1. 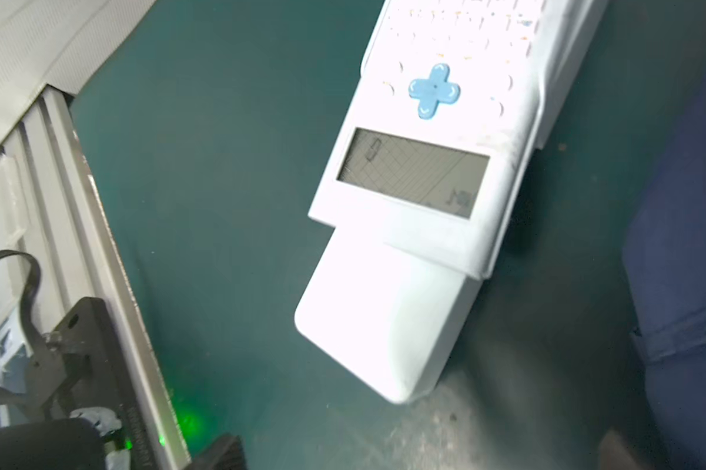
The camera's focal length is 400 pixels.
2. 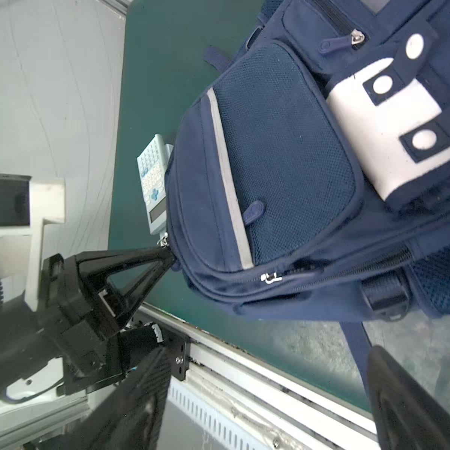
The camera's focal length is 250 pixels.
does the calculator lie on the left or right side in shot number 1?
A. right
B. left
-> A
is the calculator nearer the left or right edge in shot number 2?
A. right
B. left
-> B
